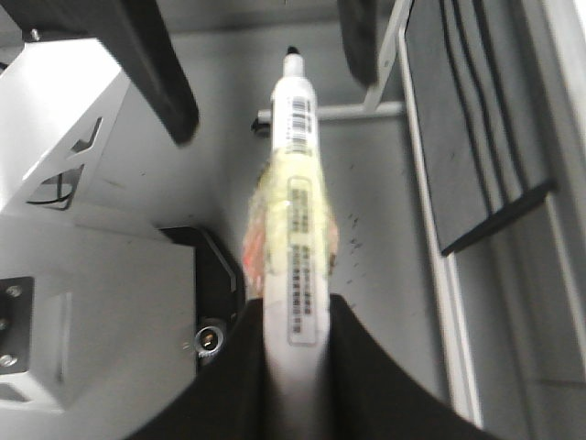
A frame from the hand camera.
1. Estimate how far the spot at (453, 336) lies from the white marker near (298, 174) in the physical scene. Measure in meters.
Approximately 0.613 meters.
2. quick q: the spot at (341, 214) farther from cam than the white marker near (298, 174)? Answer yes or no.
yes
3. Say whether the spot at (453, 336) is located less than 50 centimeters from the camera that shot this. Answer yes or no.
no
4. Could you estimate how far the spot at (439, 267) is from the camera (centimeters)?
68.1 centimeters or so.
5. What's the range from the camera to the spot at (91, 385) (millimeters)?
Depth: 542 millimeters.
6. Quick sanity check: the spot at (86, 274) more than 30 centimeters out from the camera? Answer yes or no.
yes
